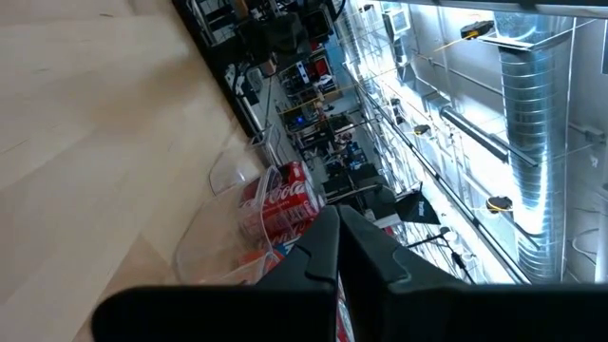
**Question:** i need the depth for pixel <476, 55>
**Answer:** Roughly 3414 mm.

**Question:** Checking: how far is pixel <447, 156> from my camera right now?
**Answer:** Roughly 4338 mm.

**Question:** Which is at less depth: pixel <215, 156> or pixel <219, 37>?
**Answer:** Pixel <215, 156>.

**Question:** From this vantage point, how far off is pixel <125, 271>?
**Answer:** Roughly 252 mm.

**Question:** Please report the distance between the lens and pixel <330, 104>.
**Answer:** Roughly 4492 mm.

**Question:** Pixel <29, 147> — depth?
**Answer:** Roughly 213 mm.

**Question:** Please estimate how far pixel <219, 37> lies from pixel <29, 147>.
**Answer:** Roughly 527 mm.

